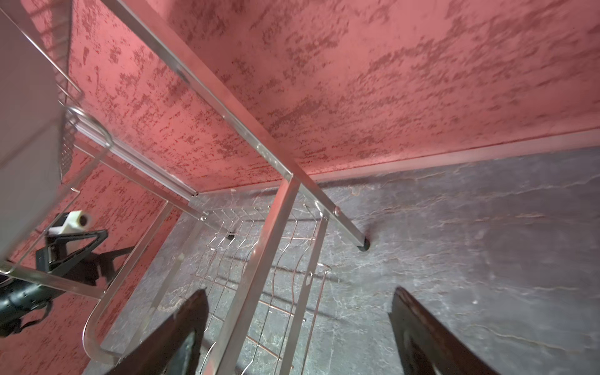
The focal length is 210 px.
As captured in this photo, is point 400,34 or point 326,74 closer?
point 400,34

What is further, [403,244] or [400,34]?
[403,244]

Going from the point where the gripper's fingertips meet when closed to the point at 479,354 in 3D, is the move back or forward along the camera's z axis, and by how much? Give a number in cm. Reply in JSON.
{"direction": "forward", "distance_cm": 6.7}

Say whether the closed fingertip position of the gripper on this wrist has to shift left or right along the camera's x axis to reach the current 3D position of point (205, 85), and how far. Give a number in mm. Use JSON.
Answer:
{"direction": "left", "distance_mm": 57}

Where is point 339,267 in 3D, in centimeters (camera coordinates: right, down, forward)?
(5.7, 10.2, 27.5)

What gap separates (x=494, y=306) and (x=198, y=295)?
0.734ft

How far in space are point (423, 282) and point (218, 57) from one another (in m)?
0.347

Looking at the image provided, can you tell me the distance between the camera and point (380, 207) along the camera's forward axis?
284 mm

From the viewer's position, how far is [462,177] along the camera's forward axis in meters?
0.240

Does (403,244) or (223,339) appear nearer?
(223,339)

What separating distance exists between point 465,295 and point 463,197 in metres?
0.095

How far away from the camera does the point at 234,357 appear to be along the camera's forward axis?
123mm

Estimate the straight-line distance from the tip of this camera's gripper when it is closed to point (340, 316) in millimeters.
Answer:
179

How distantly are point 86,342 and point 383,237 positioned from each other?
421mm

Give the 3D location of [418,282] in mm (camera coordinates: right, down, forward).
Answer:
(124, 92, 212)

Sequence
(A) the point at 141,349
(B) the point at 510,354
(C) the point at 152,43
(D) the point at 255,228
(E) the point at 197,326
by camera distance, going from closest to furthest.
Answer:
1. (A) the point at 141,349
2. (E) the point at 197,326
3. (C) the point at 152,43
4. (B) the point at 510,354
5. (D) the point at 255,228

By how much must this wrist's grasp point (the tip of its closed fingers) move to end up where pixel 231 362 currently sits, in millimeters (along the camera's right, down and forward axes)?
(-38, 46, 26)

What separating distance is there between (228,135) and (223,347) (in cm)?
36.7

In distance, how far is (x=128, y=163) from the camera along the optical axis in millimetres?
704

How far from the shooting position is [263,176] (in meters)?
0.532

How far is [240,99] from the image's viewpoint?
13.11 inches

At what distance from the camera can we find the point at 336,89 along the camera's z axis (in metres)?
0.263

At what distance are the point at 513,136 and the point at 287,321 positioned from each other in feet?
1.122

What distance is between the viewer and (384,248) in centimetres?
25.2

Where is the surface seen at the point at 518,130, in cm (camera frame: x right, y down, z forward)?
(24.5, -5.5, 23.1)

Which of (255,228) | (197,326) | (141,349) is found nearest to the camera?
(141,349)

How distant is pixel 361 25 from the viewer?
20.1cm
